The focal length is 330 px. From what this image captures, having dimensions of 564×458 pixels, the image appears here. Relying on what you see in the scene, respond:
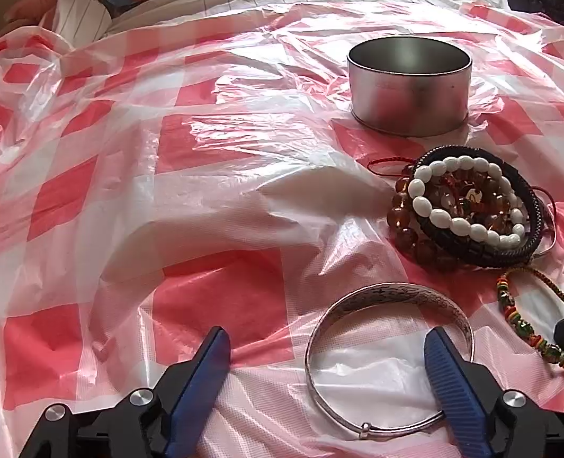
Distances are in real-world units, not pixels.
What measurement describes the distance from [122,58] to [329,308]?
48.6 centimetres

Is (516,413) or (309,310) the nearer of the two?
(516,413)

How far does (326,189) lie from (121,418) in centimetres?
13.1

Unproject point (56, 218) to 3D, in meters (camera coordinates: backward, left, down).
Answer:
(-0.169, 0.142, -0.009)

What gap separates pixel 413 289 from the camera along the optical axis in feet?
0.417

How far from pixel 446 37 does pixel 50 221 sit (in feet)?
1.583

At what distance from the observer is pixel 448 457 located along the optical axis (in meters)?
0.068

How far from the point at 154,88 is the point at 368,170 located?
0.230m

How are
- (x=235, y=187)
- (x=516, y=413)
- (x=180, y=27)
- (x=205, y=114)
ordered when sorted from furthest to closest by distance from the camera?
(x=180, y=27) > (x=205, y=114) > (x=235, y=187) > (x=516, y=413)

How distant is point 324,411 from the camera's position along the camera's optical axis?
3.74 inches

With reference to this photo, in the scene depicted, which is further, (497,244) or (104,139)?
(104,139)

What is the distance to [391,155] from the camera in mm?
188

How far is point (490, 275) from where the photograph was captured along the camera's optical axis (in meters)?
0.129

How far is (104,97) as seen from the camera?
295mm

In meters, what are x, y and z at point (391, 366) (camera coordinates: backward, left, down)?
(-0.108, -0.039, 0.050)

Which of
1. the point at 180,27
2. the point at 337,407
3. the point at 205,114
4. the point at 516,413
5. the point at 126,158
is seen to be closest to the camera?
the point at 516,413

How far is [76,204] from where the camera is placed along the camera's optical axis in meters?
0.172

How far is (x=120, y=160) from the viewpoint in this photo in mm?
177

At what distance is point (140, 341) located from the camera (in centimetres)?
11.4

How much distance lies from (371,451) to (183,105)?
25.8 centimetres

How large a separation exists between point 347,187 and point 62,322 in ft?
0.530

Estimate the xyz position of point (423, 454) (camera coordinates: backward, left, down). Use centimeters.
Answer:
(-7.2, -4.0, 6.6)

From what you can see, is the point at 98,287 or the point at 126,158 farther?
the point at 126,158
